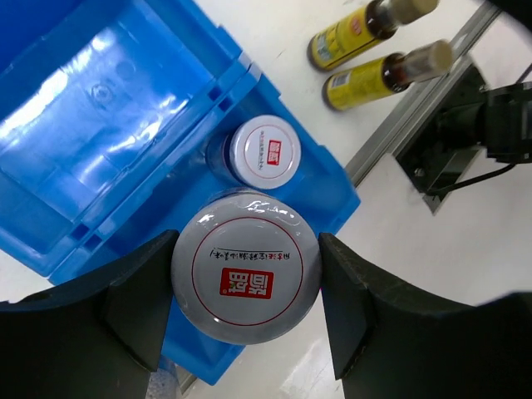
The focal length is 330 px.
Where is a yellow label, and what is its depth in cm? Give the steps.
Location: (346, 39)
Edges: (335, 24), (353, 57)
Size in pixels = √((353 − 335)² + (57 − 24)²) = 38 px
Physical size ≈ 3.7 cm
Depth = focal length × physical size / size in pixels = 330 × 3.7 / 38 = 32.1 cm
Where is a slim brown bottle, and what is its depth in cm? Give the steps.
Location: (388, 75)
Edges: (382, 58), (394, 93)
Size in pixels = √((394 − 382)² + (93 − 58)²) = 37 px
Physical size ≈ 3.5 cm
Depth = focal length × physical size / size in pixels = 330 × 3.5 / 37 = 31.2 cm
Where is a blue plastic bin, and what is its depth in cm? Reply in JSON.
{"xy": [119, 78], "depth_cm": 31.0}
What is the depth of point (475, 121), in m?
0.405
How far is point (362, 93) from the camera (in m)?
0.336
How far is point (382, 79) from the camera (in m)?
0.303
